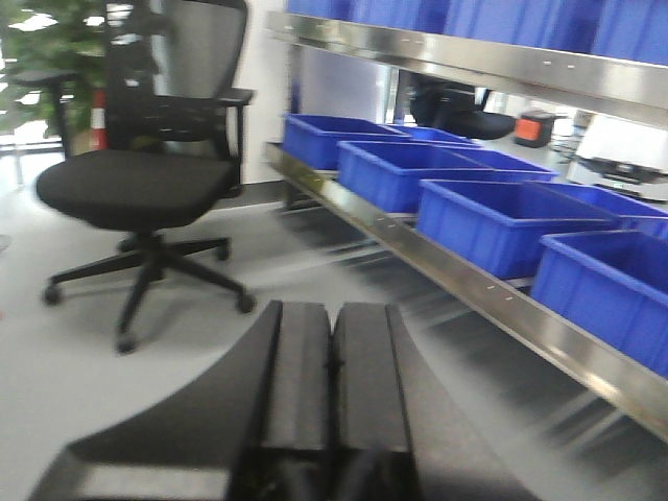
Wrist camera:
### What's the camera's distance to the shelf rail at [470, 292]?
Approximately 136 centimeters.

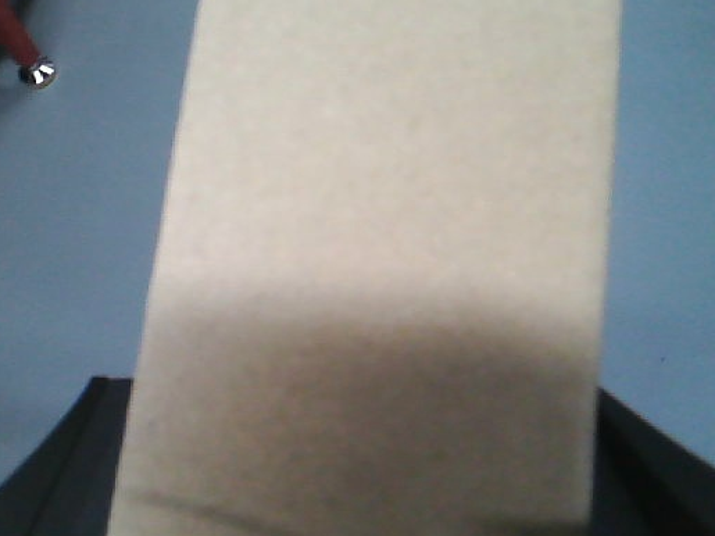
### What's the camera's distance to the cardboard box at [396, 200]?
Approximately 9 centimeters.

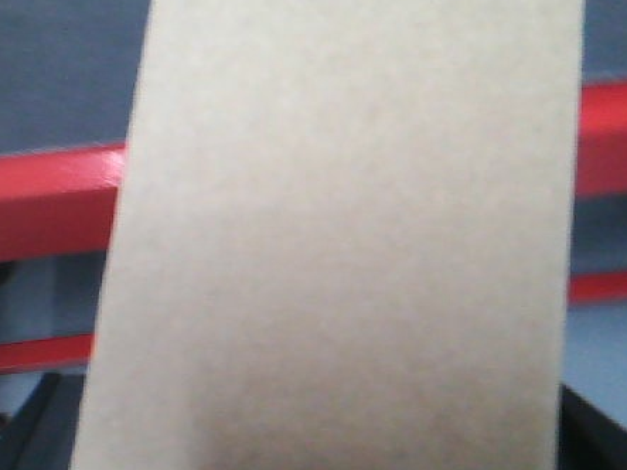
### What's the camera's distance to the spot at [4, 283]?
Approximately 107 centimeters.

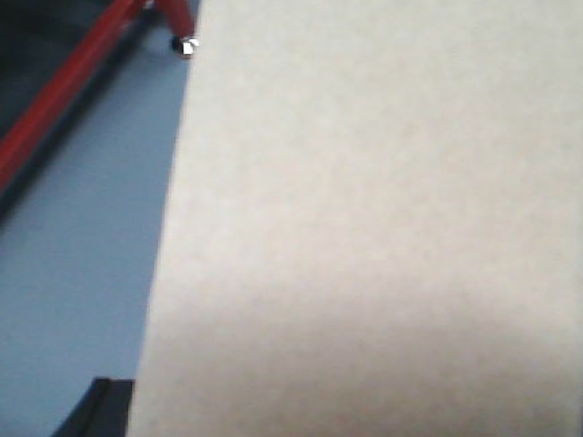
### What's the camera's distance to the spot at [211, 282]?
Approximately 9 centimeters.

